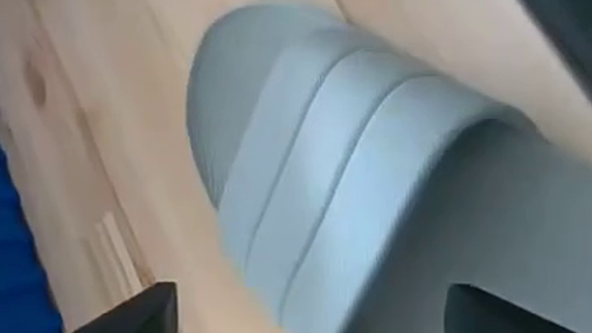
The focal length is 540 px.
How far back from the lens is the ribbed strap at <371, 165>? Reply in plain English.
Somewhere near 151 millimetres.
How far back from the lens is the spot at <507, 140>? Reply in plain English.
Somewhere near 156 millimetres.
How far back from the lens is the spot at <358, 239>? Reply in plain English.
Somewhere near 152 millimetres.
